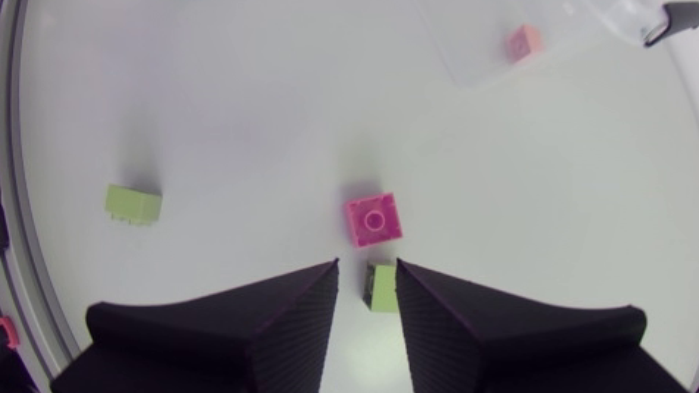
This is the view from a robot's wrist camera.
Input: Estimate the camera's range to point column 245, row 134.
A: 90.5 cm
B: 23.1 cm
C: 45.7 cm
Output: B
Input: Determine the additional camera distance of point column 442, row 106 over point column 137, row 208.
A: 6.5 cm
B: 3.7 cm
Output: A
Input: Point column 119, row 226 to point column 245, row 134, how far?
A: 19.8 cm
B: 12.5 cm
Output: B
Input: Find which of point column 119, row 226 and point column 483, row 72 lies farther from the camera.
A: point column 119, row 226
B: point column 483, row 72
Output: B
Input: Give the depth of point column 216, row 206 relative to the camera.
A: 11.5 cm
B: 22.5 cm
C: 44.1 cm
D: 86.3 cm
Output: B
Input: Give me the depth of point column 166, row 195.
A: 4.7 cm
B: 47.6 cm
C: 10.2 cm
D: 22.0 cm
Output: D
